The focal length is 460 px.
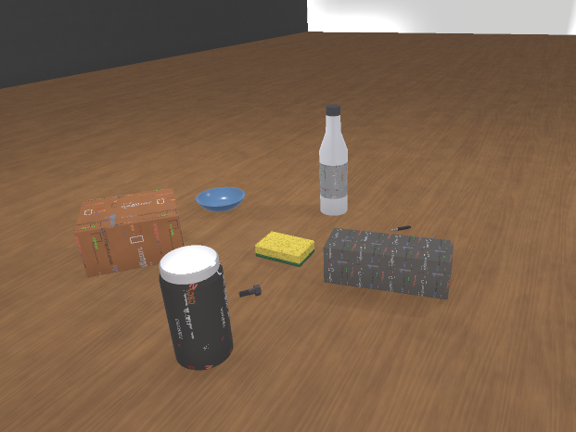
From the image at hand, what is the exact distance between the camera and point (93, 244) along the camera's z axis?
2.634ft

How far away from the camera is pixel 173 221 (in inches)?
32.54

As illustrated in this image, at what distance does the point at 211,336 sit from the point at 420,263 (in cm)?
33.0

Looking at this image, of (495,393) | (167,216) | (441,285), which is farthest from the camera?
(167,216)

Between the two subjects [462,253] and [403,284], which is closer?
[403,284]

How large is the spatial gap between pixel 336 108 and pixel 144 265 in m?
0.472

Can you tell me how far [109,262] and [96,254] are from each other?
27 mm

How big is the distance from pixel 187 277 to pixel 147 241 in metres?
0.320

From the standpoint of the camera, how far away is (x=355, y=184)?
115.4 centimetres

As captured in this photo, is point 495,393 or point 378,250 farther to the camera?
point 378,250

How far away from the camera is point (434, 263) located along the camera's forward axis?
687mm

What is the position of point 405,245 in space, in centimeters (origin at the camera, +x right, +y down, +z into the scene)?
(19.0, 4.7, 73.1)

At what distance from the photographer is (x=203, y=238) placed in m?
0.933

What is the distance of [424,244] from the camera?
0.730 meters

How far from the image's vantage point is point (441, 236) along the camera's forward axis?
888 mm

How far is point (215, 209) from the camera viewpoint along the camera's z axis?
1015mm

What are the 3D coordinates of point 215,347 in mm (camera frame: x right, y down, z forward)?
(-92, 168, 590)
